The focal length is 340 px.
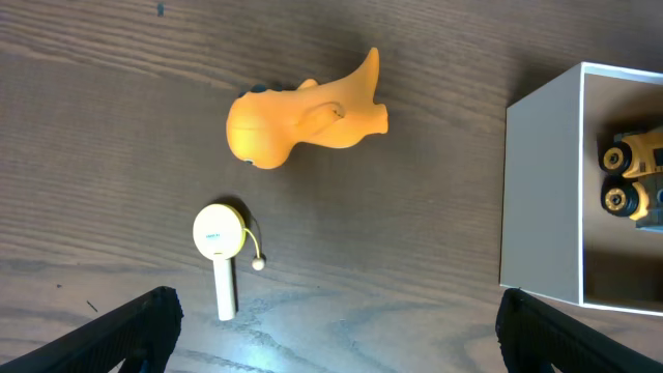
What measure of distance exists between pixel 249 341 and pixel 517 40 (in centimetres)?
42.0

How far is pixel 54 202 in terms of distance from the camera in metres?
0.31

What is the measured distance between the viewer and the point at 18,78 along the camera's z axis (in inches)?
12.60

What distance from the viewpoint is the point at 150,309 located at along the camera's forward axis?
0.08 metres

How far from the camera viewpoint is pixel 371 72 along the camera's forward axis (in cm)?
29.0

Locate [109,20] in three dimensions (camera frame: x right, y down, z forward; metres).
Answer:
(-0.227, -0.168, 0.336)

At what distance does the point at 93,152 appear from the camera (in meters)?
0.32

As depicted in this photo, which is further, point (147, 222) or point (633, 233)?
point (633, 233)

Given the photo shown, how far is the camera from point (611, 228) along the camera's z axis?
0.35 metres

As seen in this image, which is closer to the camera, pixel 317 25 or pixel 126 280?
pixel 126 280

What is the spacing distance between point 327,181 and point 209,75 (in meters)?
0.16

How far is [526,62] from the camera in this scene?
0.37m

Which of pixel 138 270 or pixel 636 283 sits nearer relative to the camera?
pixel 138 270

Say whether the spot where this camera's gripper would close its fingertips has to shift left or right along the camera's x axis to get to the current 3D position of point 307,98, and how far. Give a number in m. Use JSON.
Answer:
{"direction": "left", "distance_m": 0.021}

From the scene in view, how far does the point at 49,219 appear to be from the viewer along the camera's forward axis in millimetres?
304

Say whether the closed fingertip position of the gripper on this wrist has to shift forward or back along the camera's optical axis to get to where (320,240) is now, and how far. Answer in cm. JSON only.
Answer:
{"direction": "forward", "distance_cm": 22.8}

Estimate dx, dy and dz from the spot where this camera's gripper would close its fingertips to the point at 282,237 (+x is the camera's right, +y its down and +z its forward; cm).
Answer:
(-4.8, 1.5, 22.5)

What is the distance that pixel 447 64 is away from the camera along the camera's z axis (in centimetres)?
36.1

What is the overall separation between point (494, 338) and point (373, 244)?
0.491 feet

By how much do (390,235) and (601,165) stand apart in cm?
24.0

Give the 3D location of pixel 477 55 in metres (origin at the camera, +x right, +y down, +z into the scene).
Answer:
(0.156, -0.144, 0.366)

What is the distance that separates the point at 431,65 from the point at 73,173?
0.37 meters

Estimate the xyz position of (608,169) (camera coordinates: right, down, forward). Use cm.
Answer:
(28.1, -1.8, 34.1)

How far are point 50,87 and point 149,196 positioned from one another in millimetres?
145

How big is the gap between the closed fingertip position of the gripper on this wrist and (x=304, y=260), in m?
0.23
